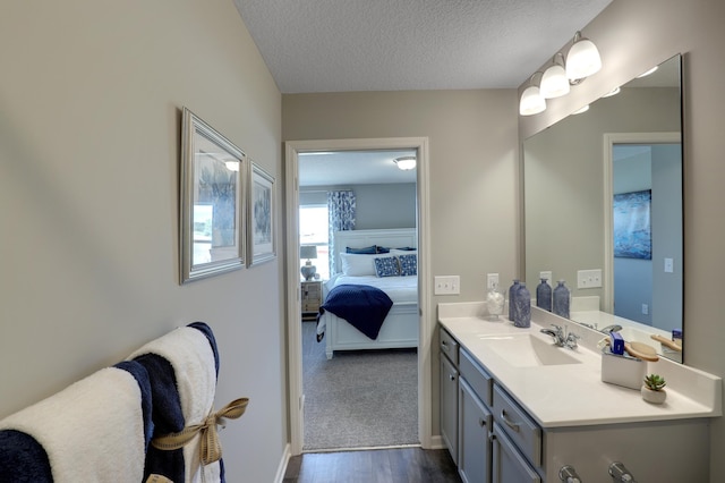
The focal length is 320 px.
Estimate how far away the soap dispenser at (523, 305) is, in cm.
194.5
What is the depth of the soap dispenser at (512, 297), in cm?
202.5
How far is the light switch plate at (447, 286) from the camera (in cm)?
217.4
